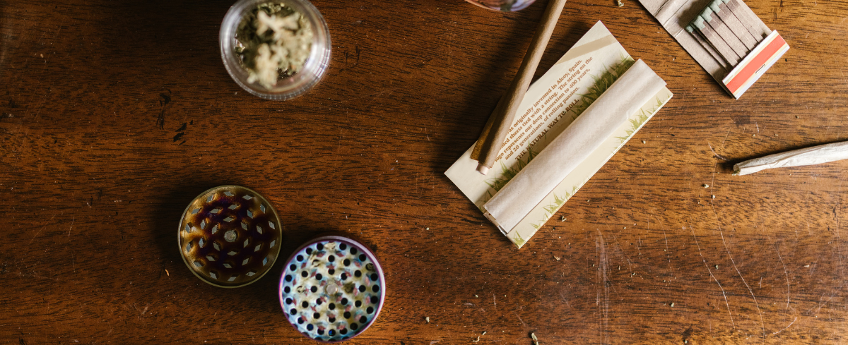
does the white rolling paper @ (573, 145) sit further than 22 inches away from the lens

no

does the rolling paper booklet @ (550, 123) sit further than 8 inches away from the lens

yes

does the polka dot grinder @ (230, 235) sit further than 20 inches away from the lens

no

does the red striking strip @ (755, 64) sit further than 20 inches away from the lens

no

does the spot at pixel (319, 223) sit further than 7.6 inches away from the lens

yes

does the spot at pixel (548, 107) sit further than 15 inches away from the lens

no

